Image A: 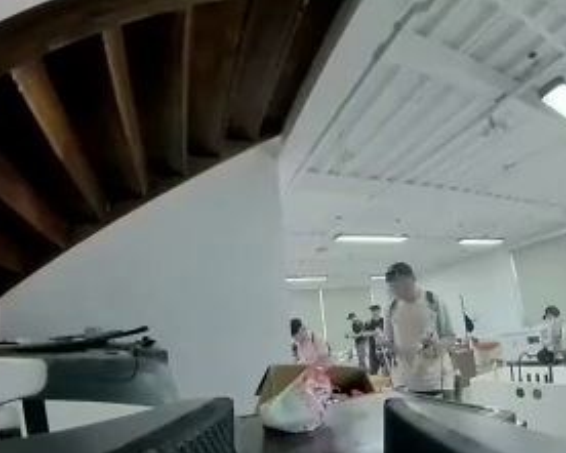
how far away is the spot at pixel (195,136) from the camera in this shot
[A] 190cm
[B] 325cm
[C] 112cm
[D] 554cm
A

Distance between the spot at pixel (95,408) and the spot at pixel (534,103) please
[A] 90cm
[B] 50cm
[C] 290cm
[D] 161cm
C

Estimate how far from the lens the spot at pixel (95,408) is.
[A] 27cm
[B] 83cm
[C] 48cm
C

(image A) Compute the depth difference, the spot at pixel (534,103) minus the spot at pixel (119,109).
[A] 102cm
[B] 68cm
B

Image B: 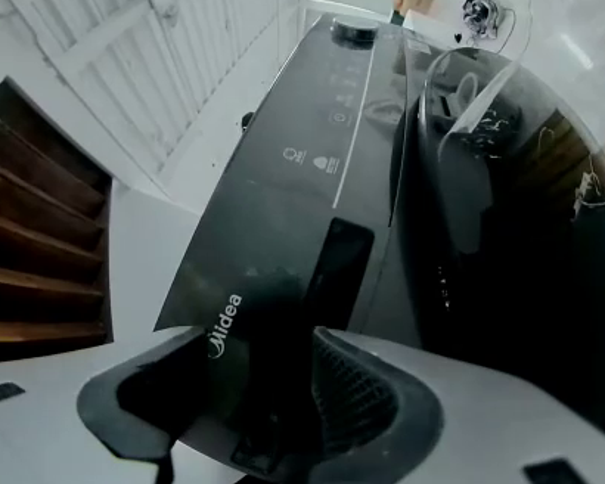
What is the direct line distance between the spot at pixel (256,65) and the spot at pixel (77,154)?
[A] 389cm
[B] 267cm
A

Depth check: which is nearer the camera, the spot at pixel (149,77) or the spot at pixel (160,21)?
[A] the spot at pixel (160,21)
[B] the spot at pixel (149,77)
A

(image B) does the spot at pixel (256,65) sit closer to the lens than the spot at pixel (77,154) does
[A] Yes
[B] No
B

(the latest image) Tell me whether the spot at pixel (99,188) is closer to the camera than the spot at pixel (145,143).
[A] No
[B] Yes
B

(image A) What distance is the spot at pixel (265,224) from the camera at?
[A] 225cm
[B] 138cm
A

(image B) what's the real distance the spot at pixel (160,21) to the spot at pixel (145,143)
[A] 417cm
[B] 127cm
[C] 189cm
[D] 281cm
B

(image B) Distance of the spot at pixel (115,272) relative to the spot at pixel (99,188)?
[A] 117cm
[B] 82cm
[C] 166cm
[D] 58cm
B

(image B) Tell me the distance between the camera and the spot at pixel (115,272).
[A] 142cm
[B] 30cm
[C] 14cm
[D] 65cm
A

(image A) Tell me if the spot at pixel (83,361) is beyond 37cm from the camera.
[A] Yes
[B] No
A

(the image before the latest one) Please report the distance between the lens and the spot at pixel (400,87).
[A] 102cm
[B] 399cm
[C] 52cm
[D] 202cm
D

